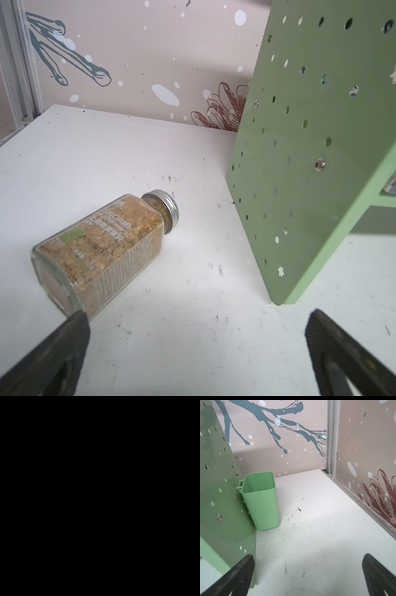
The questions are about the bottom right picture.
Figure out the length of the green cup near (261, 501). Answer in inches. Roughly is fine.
About 5 in, I think.
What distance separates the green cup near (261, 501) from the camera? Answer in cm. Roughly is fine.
I'd say 21 cm.
